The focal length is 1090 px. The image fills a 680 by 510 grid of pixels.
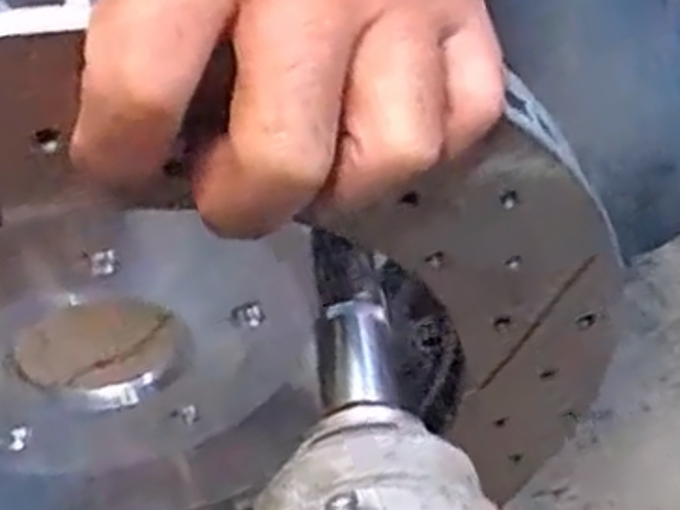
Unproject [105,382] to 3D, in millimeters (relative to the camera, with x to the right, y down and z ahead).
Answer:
(-92, 50, 436)

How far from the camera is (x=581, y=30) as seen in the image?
425 millimetres

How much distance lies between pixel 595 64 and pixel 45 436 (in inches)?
10.38

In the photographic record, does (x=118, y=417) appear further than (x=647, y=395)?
No

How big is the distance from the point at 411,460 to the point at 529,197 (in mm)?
103

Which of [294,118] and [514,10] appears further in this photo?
[514,10]

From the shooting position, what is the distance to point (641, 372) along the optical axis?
600 millimetres

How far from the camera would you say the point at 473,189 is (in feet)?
1.050

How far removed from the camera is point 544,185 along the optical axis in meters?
0.326

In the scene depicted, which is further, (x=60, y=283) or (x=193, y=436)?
(x=193, y=436)

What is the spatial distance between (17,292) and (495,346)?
0.549 feet

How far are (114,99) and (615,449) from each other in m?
0.410

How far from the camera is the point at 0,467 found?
1.459 ft

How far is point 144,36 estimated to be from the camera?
0.236m

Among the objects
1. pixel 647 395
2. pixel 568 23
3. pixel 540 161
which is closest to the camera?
pixel 540 161

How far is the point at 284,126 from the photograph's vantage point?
0.235 meters

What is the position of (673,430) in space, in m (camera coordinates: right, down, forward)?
(0.180, 0.095, 0.578)

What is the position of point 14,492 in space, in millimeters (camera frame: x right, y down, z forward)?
(-132, 96, 453)

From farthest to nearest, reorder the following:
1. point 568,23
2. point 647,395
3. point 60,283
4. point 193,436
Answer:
1. point 647,395
2. point 193,436
3. point 568,23
4. point 60,283

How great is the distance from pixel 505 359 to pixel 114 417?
0.163 m

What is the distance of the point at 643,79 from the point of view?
432 millimetres

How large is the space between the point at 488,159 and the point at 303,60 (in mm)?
89

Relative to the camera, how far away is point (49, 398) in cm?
43.2
